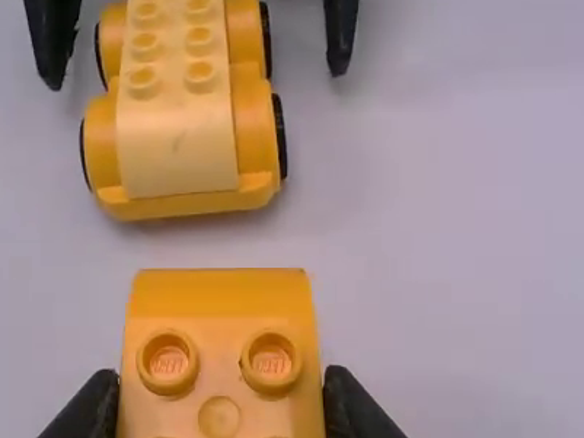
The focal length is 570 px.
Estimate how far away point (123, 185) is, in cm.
16.0
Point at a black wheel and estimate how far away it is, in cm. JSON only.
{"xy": [278, 105], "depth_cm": 17.0}
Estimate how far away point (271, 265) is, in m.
0.17
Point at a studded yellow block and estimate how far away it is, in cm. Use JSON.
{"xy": [184, 138], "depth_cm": 15.4}
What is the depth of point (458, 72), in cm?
20.7
